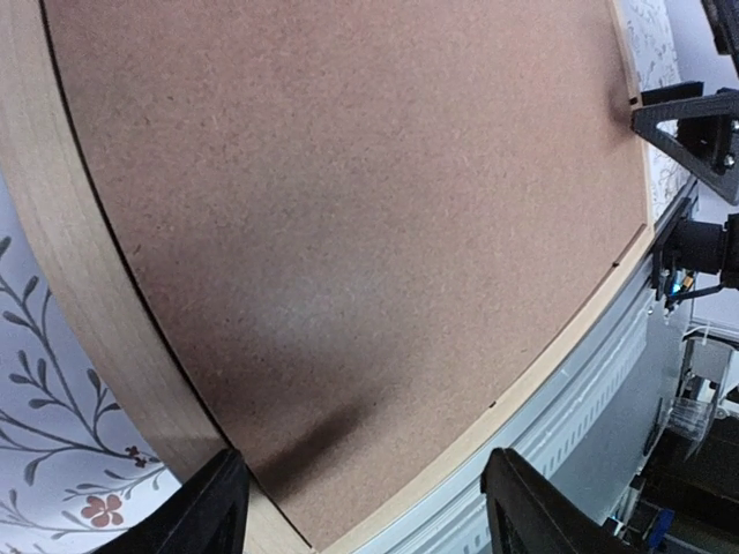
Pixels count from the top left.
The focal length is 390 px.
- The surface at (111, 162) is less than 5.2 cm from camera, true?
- No.
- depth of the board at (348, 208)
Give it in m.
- 0.104 m.
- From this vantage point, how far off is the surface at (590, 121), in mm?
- 185 mm.
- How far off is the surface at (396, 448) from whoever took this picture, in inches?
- 5.1 in.
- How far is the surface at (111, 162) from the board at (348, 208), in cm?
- 6.0 cm.
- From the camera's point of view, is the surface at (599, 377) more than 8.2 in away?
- Yes.
